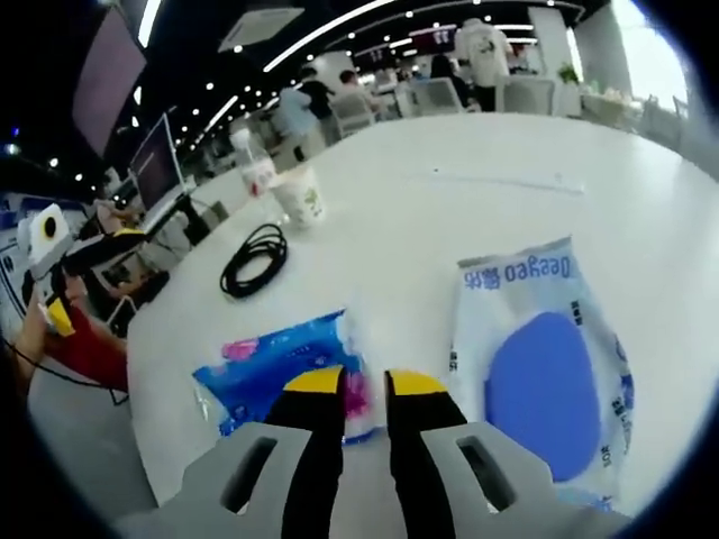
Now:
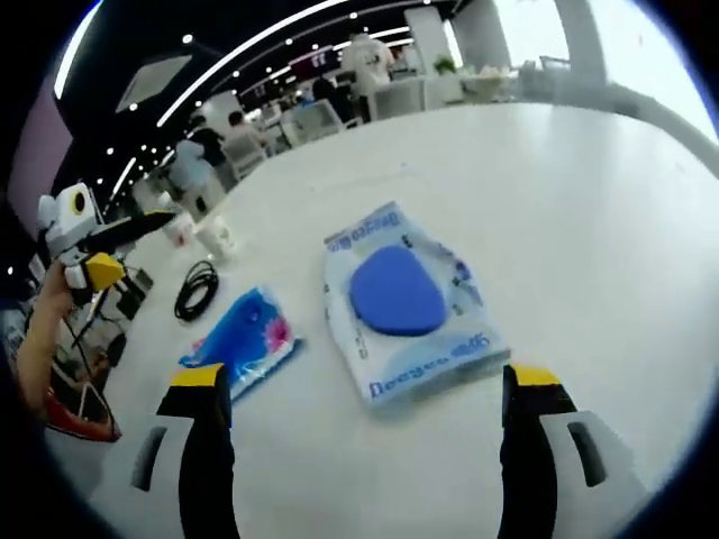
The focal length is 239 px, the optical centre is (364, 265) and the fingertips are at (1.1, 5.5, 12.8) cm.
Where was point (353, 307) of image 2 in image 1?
[486, 406]
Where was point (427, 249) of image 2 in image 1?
[599, 340]
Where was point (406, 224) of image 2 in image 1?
[579, 282]
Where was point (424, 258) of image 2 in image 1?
[593, 352]
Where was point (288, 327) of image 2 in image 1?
[372, 393]
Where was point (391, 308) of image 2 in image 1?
[539, 426]
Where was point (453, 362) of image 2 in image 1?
out of view
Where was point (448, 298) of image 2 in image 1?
[603, 432]
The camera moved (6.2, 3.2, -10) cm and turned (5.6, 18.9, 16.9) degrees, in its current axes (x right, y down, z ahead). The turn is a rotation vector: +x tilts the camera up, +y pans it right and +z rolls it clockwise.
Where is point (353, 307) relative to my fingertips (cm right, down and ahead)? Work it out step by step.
Same point in image 1: (486, 406)
Lens distortion: too large to triangulate
Depth: about 20.9 cm
Right of the camera = (x - centre x) * depth / focal length = (353 - 364) * 20.9 / 239 = -1.0 cm
Down from the camera = (y - centre y) * depth / focal length = (307 - 265) * 20.9 / 239 = 3.7 cm
Offset = (right, down, depth) - fingertips = (-1.0, 3.7, 20.9) - (1.1, 5.5, 12.8) = (-2.1, -1.8, 8.1) cm
Between the fingers? no
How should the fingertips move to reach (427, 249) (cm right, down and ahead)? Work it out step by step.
Same point in image 1: (599, 340)
Lens distortion: too large to triangulate
Depth: about 23.4 cm
Right of the camera: about 6.4 cm
Down from the camera: about -1.5 cm
Offset = (right, down, depth) - fingertips = (6.4, -1.5, 23.4) - (1.1, 5.5, 12.8) = (5.3, -7.0, 10.6) cm
Between the fingers? no
